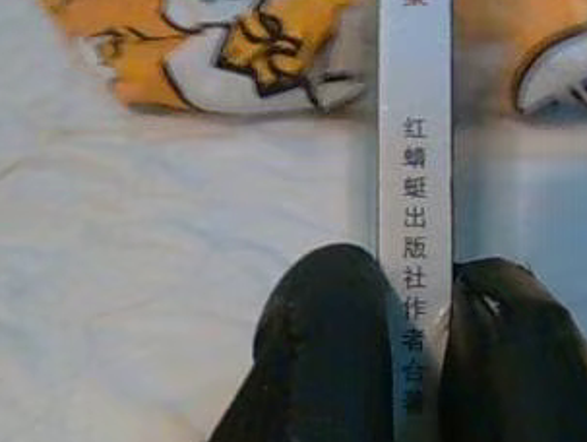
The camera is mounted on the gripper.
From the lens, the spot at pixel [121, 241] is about 48.7 cm away.
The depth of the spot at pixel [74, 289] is 46.8 cm.
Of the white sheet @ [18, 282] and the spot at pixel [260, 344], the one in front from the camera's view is the spot at pixel [260, 344].
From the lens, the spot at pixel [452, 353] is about 8.4 cm away.
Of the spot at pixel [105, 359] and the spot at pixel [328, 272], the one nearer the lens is the spot at pixel [328, 272].
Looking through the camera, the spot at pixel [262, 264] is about 42.4 cm away.
